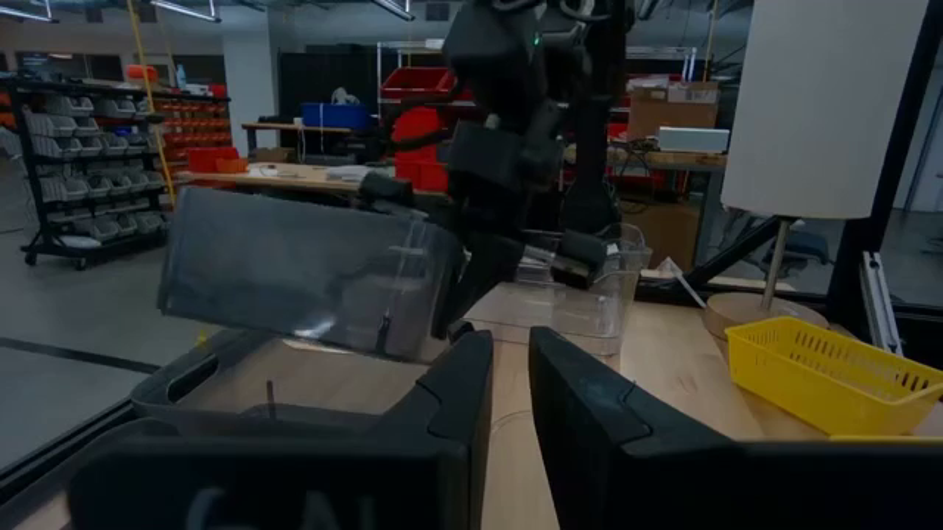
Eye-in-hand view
Question for the scene: gripper goes 9 cm ahead in its facing direction — is the basket near (302, 280) still beyond it?
Options: Yes | No
Answer: Yes
How far should the hand move laterally to line up with the basket near (302, 280)?
Options: 11.1 cm to the right | 11.1 cm to the left
Answer: 11.1 cm to the left
